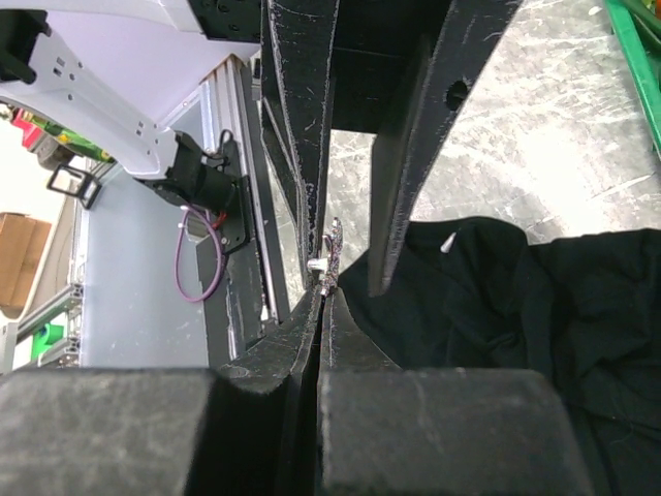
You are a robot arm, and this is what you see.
Q1. Could you estimate how far the spot at pixel (387,296) is from the camera? In meters, please.
A1. 0.430

Q2. Please determine how far apart the spot at pixel (450,208) and the spot at pixel (233,97) are. In meters, please.
A2. 0.478

Q3. In this picture, how far from the camera is the spot at pixel (553,303)? In meters, please.
A3. 0.311

Q4. How far off is the spot at pixel (453,360) from whoever took this picture? In meters, please.
A4. 0.350

Q5. What depth does the camera see the spot at pixel (233,97) at? In meters, please.
A5. 0.720

